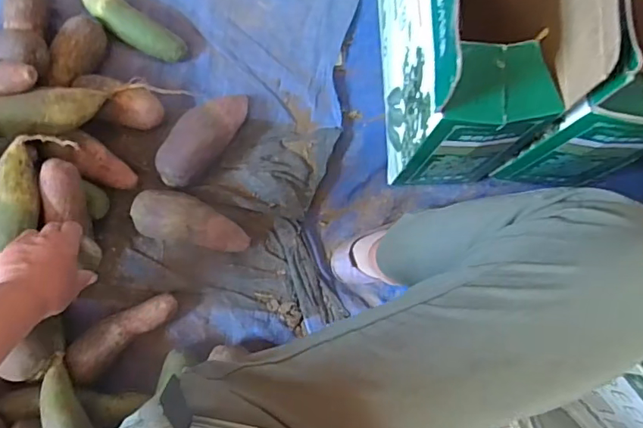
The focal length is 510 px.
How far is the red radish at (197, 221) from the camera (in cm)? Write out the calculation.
Endpoints: (130, 216), (248, 236)
Actual size: about 17.8 cm
Size in the image = sqrt((248 - 130)^2 + (236 - 216)^2) = 120 px
Depth = focal length * actual size / size in the image = 510 * 17.8 / 120 = 75.7 cm
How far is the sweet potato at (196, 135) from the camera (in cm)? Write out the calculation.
Endpoints: (239, 94), (170, 187)
Actual size: about 18.0 cm
Size in the image = sqrt((239 - 170)^2 + (187 - 94)^2) = 116 px
Depth = focal length * actual size / size in the image = 510 * 18.0 / 116 = 79.1 cm
